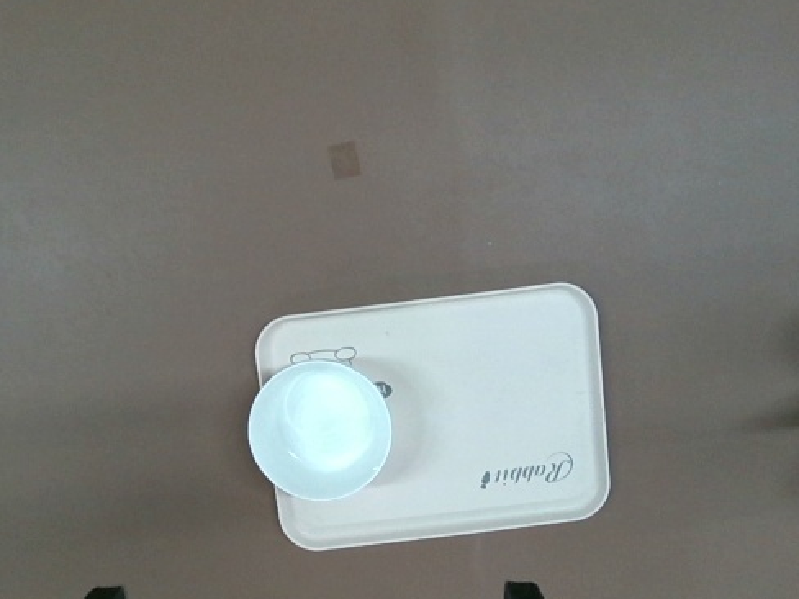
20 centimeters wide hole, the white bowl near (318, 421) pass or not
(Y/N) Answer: Y
